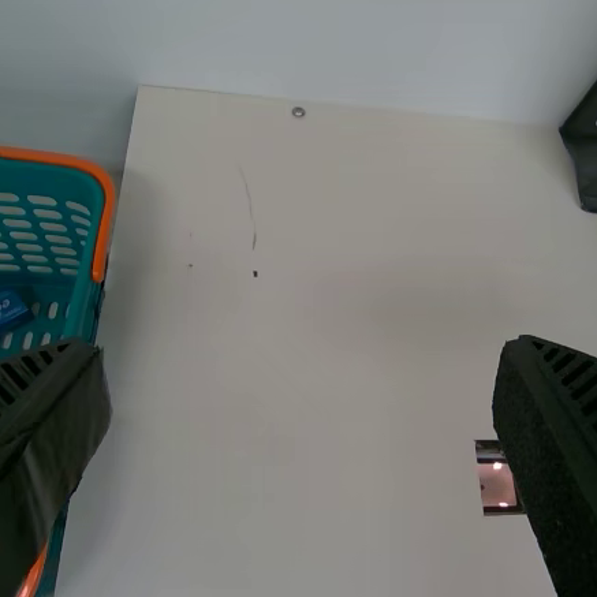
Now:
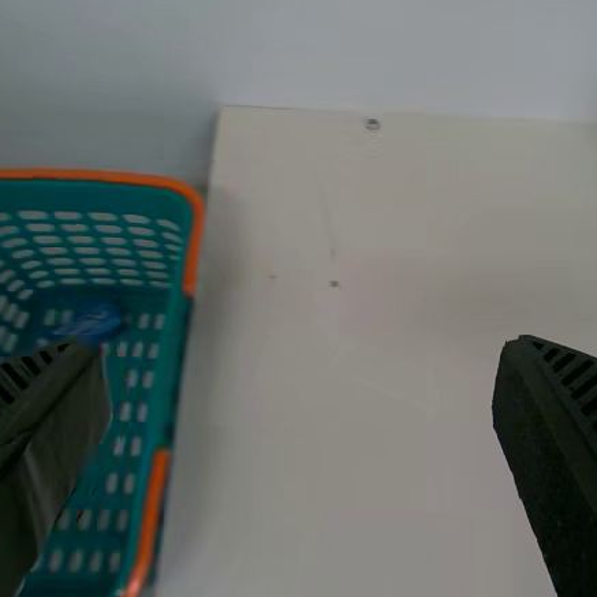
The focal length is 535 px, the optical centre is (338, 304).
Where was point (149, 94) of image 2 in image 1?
[60, 68]
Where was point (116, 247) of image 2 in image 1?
[20, 231]
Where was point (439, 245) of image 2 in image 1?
[362, 237]
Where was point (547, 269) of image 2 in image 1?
[467, 264]
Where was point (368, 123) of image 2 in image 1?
[294, 111]
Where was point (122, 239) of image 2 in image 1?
[26, 222]
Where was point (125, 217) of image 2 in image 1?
[29, 198]
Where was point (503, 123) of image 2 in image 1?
[428, 119]
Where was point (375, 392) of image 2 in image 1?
[293, 385]
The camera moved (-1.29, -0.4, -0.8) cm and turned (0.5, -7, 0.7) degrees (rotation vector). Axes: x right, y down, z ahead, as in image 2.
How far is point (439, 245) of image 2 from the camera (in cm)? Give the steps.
Match in image 1: (362, 237)
Lens distortion: small
With the camera's turn undone = (362, 237) rotated by (-0.5, 7, -0.7) degrees = (427, 240)
Shift in x = 427 - 439 = -12 px
Pixels from centre = 427 - 338 = 89 px
Depth = (focal length * move right - pixels from centre * move ahead) / shift = (535 * (-1.29) - 89 * (-0.8)) / (-12) = (-690.15 - (-71.2)) / (-12) = -618.95 / (-12) = 51.6 cm
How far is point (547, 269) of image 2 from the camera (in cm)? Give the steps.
Match in image 1: (467, 264)
Lens distortion: small
With the camera's turn undone = (467, 264) rotated by (-0.5, 7, -0.7) degrees = (538, 265)
Shift in x = 538 - 547 = -9 px, too small to triangulate
Depth by eye ≈ 51.8 cm
